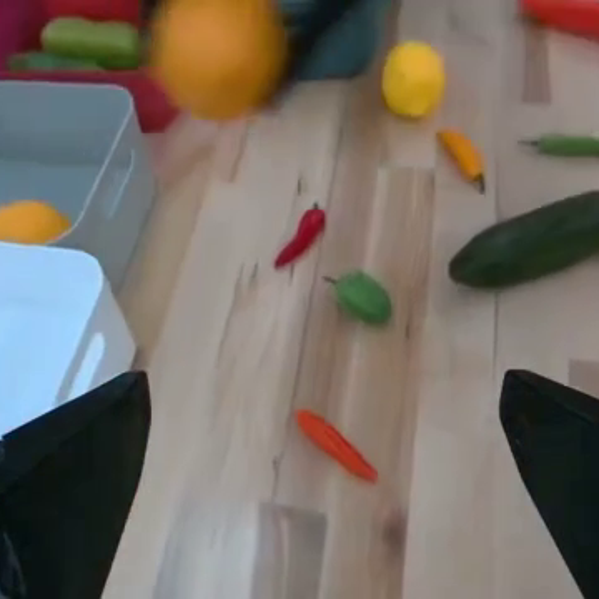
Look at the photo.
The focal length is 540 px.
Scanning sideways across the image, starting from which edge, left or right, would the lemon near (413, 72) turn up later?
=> left
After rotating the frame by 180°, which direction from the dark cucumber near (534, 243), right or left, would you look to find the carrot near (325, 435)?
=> right
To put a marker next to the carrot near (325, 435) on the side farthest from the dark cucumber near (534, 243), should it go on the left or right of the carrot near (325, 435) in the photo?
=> left
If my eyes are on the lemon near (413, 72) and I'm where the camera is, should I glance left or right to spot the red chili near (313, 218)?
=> left
